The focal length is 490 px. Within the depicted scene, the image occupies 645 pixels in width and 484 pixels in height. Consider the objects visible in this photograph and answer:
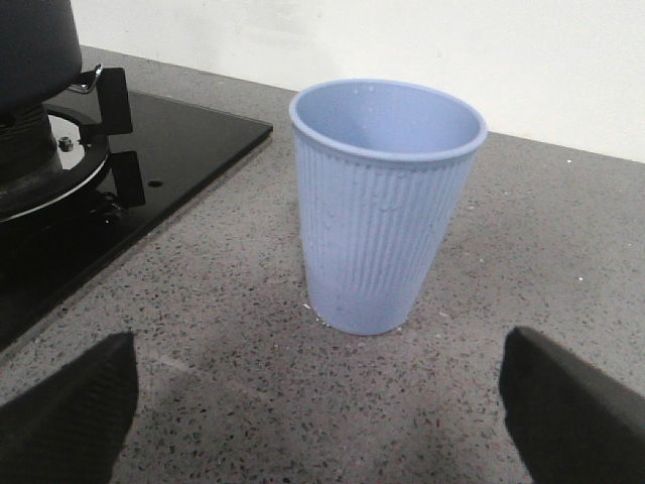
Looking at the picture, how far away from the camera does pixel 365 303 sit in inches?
8.87

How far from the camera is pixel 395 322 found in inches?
9.65

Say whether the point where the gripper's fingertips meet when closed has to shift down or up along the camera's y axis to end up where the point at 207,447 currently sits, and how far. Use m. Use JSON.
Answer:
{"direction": "down", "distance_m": 0.053}

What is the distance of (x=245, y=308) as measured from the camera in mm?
257

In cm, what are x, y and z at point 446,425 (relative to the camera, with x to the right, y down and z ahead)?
(5.1, 8.2, 21.0)

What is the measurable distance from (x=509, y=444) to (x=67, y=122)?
370 mm

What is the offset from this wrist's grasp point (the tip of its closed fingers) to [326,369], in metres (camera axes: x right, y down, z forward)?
(-0.001, 0.032, 0.111)

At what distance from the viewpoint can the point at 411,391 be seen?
222 mm

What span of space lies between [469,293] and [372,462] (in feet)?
0.390

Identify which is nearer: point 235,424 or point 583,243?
point 235,424

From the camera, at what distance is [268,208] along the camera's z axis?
33.8cm

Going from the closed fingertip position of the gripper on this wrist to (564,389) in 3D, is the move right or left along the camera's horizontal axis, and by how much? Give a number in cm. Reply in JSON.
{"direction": "right", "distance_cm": 4.3}

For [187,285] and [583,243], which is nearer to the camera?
[187,285]

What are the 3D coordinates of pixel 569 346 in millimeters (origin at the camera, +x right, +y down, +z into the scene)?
(124, 58, 253)

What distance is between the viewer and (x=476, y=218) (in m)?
0.346

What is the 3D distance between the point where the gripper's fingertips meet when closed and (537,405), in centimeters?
4.5

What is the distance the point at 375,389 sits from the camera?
221 mm

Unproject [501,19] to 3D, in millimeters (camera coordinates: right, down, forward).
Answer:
(146, -177, 416)

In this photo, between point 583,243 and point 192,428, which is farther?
point 583,243

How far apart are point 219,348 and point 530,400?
0.162 metres

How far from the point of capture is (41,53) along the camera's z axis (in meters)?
0.286

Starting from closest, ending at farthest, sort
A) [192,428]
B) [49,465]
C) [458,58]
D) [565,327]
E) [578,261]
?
[49,465]
[192,428]
[565,327]
[578,261]
[458,58]

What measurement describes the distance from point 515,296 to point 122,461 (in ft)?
0.695

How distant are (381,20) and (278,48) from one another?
0.111 meters

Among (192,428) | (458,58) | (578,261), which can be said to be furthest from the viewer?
(458,58)

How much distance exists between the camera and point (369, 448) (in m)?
0.199

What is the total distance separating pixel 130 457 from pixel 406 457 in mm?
107
